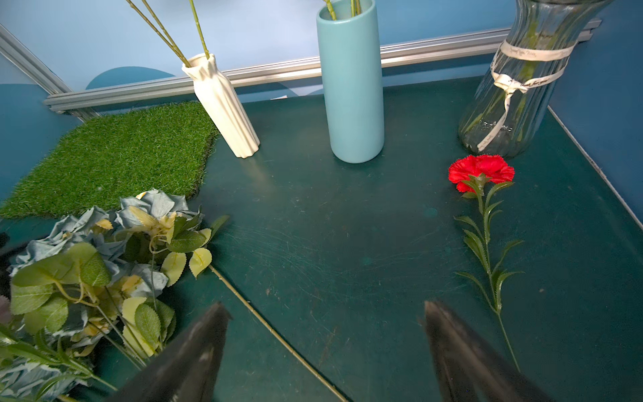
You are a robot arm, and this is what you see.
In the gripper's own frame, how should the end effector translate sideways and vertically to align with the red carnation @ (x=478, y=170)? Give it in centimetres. The gripper should go 21.5 cm to the right and 3.0 cm down.
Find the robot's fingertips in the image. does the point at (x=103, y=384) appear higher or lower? In the image, the point at (x=103, y=384) appears lower than the robot's fingertips.
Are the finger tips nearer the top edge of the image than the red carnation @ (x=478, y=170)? No.
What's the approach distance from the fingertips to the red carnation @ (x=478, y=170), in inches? About 9.1 in, forward only.
